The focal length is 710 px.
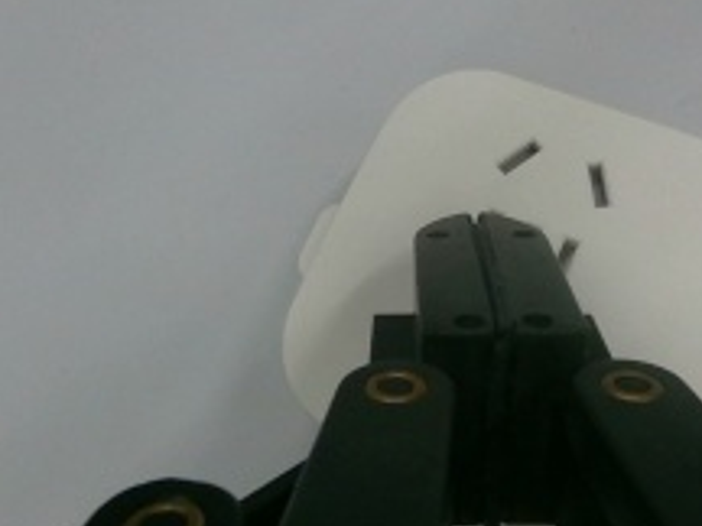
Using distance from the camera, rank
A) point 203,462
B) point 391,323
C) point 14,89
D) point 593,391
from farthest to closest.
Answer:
point 14,89, point 203,462, point 391,323, point 593,391

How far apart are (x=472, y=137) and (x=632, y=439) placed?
0.219ft

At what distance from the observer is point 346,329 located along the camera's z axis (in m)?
0.111

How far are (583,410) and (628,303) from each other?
0.129 ft

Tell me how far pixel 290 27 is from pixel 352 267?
0.081 meters

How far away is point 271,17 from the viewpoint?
0.174m

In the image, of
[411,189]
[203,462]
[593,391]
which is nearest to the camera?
[593,391]

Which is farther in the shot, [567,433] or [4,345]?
[4,345]

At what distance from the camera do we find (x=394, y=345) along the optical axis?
92 millimetres

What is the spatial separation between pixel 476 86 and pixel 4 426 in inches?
4.56

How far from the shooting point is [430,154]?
0.119m

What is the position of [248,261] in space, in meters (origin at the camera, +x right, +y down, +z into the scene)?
(-0.021, 0.000, 0.152)

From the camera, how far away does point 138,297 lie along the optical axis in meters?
0.154

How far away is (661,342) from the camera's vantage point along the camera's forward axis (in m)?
0.101

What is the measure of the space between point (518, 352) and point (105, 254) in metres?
0.109

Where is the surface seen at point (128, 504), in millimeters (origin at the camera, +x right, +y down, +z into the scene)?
(-20, 22, 65)

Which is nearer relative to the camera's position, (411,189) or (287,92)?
(411,189)

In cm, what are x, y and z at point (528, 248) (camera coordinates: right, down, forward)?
(2.4, -0.2, 9.5)

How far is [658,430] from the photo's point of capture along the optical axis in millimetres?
65

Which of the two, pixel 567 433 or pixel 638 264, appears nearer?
pixel 567 433

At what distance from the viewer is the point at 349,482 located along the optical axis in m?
0.062

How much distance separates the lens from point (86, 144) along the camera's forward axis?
0.171 metres

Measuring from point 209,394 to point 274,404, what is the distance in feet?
0.045
